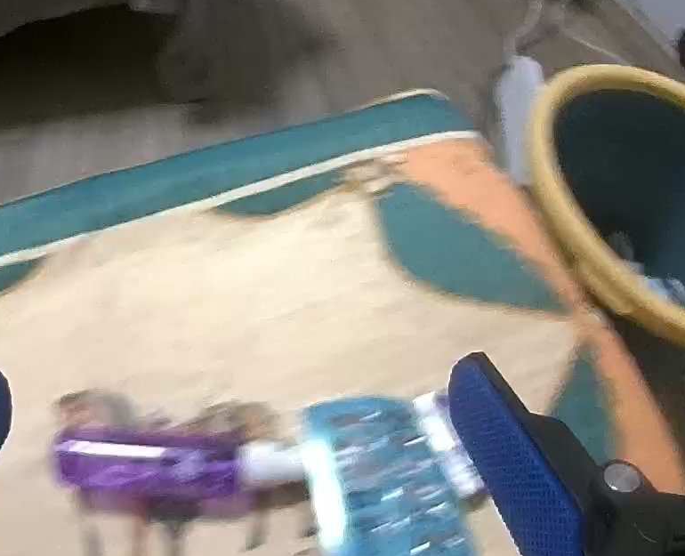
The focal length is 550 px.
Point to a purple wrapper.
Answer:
(148,467)

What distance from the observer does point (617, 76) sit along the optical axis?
40.4 centimetres

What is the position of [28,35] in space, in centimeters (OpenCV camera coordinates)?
(-57.8, -45.3, 83.0)

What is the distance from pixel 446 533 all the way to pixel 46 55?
0.94 meters

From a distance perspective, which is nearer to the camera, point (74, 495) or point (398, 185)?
point (74, 495)

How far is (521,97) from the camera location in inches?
27.96

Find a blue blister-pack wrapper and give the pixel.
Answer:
(388, 507)

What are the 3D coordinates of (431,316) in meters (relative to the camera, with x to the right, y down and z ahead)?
(0.050, 0.022, 0.306)

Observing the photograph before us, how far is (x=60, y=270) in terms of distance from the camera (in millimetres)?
302

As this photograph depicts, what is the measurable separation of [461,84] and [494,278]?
57.3 centimetres

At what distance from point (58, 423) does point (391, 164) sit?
260 millimetres

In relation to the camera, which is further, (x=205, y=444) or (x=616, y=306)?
(x=616, y=306)

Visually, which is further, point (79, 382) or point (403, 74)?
point (403, 74)

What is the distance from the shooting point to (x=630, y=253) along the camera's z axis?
513mm

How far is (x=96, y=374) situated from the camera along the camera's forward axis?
0.28 metres

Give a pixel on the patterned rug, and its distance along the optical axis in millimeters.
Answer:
(197, 266), 315 millimeters

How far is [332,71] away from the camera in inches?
31.40

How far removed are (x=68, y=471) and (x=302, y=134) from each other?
0.843 ft

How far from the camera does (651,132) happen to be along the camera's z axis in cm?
43.4

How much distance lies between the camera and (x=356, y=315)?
1.004 ft
